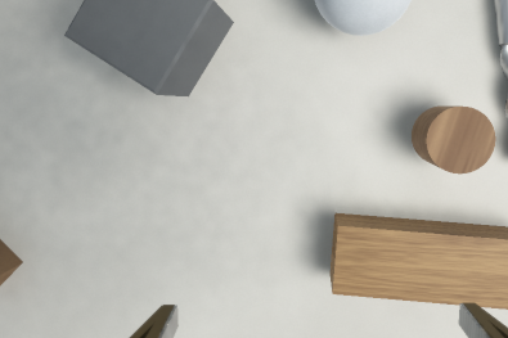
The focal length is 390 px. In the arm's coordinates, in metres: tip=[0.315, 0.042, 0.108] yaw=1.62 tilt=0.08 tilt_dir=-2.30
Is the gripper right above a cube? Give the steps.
Cube: at (149, 23)
Going straight down, the gripper lands at: (314, 227)
Error right in the picture ≈ -0.065 m
Error up in the picture ≈ 0.094 m
Picture right, in the arm's axes = (cos(yaw), sin(yaw)) = (cos(1.62), sin(1.62)) = (-0.049, 0.999)
Picture up, in the arm's axes = (-sin(yaw), cos(yaw)) = (-0.999, -0.049)
Move = error right · picture right + error up · picture up = -0.065 · (-0.049, 0.999) + 0.094 · (-0.999, -0.049) = (-0.091, -0.070) m
New position = tip + move = (0.315, 0.042) + (-0.091, -0.070) = (0.224, -0.028) m
Distance to move = √((-0.091)² + (-0.070)²) = 0.115 m
Lined up (within 0.02 m)? 0.115 ≥ 0.02, so no
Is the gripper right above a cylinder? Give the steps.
Cylinder: at (454, 138)
Going straight down, the gripper lands at: (314, 227)
Error right in the picture ≈ 0.060 m
Error up in the picture ≈ 0.048 m
Picture right, in the arm's axes = (cos(yaw), sin(yaw)) = (cos(1.62), sin(1.62)) = (-0.049, 0.999)
Picture up, in the arm's axes = (-sin(yaw), cos(yaw)) = (-0.999, -0.049)
Move = error right · picture right + error up · picture up = 0.060 · (-0.049, 0.999) + 0.048 · (-0.999, -0.049) = (-0.051, 0.058) m
New position = tip + move = (0.315, 0.042) + (-0.051, 0.058) = (0.264, 0.100) m
Distance to move = √((-0.051)² + 0.058²) = 0.077 m
Lined up (within 0.02 m)? 0.077 ≥ 0.02, so no
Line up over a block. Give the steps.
Block: at (434, 261)
Going straight down, the gripper lands at: (314, 227)
Error right in the picture ≈ 0.054 m
Error up in the picture ≈ -0.009 m
Picture right, in the arm's axes = (cos(yaw), sin(yaw)) = (cos(1.62), sin(1.62)) = (-0.049, 0.999)
Picture up, in the arm's axes = (-sin(yaw), cos(yaw)) = (-0.999, -0.049)
Move = error right · picture right + error up · picture up = 0.054 · (-0.049, 0.999) + (-0.009) · (-0.999, -0.049) = (0.006, 0.054) m
New position = tip + move = (0.315, 0.042) + (0.006, 0.054) = (0.321, 0.096) m
Distance to move = √(0.006² + 0.054²) = 0.054 m
Lined up to begin with (within 0.02 m)? 0.054 ≥ 0.02, so no
